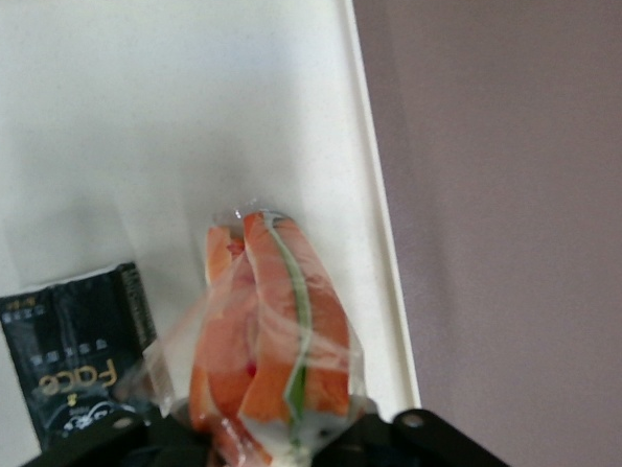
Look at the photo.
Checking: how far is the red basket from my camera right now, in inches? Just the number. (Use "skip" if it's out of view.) skip
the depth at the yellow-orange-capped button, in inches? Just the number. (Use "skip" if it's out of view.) skip
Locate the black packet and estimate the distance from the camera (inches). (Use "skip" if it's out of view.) <71, 355>, 6.5 inches
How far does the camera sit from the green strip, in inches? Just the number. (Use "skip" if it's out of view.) 4.7
